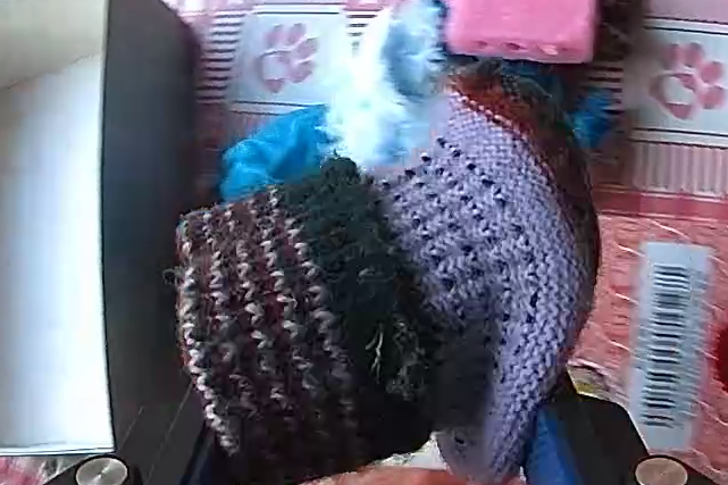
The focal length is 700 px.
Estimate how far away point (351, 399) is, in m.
0.089
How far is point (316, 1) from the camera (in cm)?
44.4
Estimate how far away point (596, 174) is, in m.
0.361
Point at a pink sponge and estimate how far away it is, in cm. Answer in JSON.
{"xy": [523, 17], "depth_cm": 32.6}
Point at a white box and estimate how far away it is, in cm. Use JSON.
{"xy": [43, 105], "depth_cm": 48.3}
